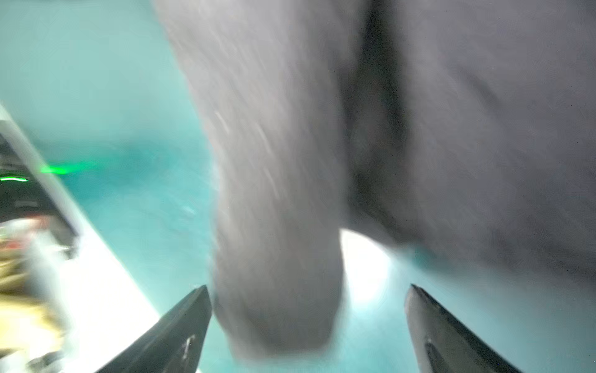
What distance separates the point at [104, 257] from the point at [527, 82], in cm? Close to 39.6 cm.
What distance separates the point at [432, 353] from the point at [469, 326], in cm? Close to 4.4 cm.
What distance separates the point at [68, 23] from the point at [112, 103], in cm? Close to 7.3 cm.
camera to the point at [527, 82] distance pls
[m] 0.075 m or so.
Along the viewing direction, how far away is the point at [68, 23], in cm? Roughly 17.9 cm.
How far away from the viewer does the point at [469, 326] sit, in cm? 10.2 cm.
